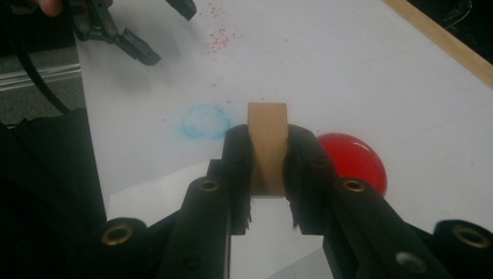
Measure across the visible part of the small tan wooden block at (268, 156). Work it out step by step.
Physical span ≈ 3.6 cm
Edge pixels: (268, 102), (268, 195)
Span in pixels = 195 - 102 = 93 px
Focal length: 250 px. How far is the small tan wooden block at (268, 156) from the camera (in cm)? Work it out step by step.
Depth = focal length · physical span / span in pixels = 250 · 3.6 / 93 = 9.7 cm
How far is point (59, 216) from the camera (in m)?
0.240
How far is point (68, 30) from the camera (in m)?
1.128
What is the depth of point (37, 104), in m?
1.009
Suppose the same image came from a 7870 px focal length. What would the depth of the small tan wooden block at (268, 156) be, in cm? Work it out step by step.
Depth = focal length · physical span / span in pixels = 7870 · 3.6 / 93 = 304.6 cm
